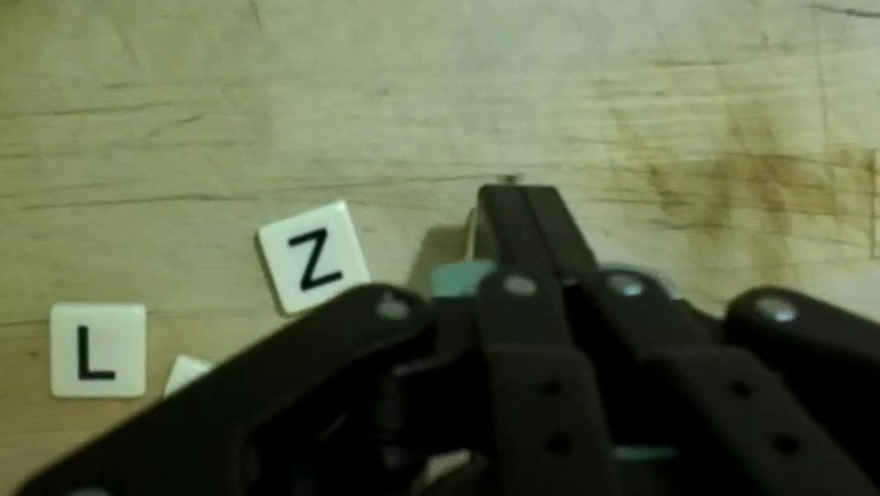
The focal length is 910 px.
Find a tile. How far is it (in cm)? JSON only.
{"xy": [96, 330], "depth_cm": 18.3}
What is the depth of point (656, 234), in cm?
19.1
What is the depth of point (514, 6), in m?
0.183
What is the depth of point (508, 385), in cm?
9.7
